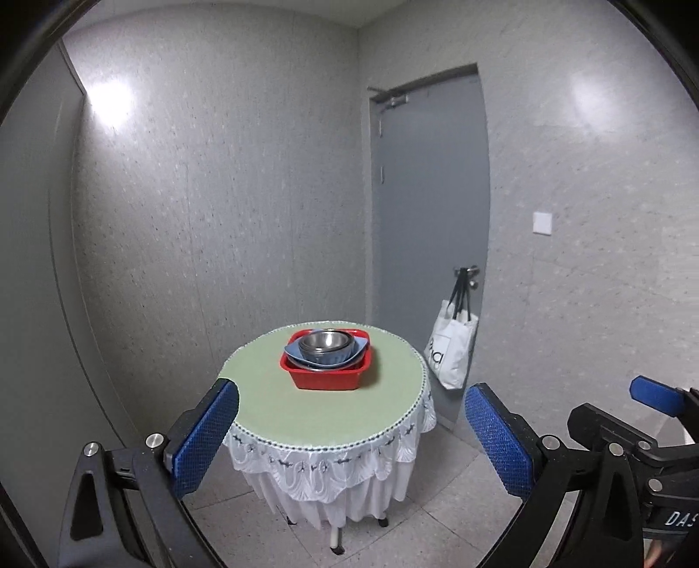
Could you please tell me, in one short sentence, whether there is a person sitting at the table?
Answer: No, nobody is sitting at the table.
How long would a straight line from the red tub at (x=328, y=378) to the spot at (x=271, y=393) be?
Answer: 0.13 m
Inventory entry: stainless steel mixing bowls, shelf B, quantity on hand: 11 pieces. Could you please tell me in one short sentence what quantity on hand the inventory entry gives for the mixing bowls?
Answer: The entry gives a quantity of 11 pieces.
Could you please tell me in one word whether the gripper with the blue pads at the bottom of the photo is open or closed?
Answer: Open.
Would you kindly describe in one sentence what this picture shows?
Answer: The picture shows a robot gripper's view of a cloth-covered round table holding a red container with metal bowls, in a grey-walled room with a bag hanging from a door handle.
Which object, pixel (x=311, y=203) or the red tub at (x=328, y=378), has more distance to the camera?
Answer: pixel (x=311, y=203)
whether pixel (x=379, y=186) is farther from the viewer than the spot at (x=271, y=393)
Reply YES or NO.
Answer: YES
